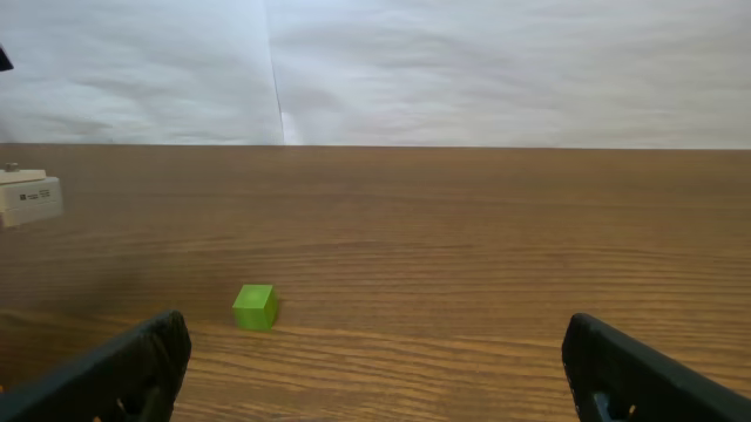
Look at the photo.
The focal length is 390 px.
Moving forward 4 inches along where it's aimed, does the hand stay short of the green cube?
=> yes
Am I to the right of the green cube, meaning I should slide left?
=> yes
